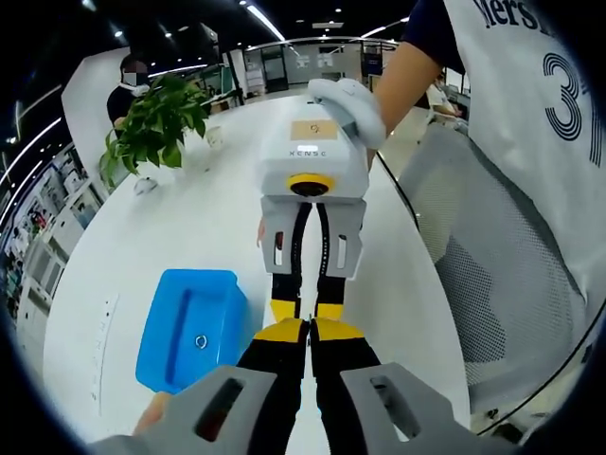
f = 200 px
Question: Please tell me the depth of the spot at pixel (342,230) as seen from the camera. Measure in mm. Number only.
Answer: 154

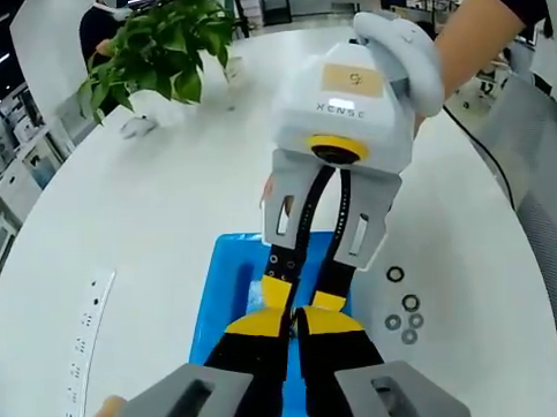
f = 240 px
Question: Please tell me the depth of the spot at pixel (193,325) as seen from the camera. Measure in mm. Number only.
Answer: 224

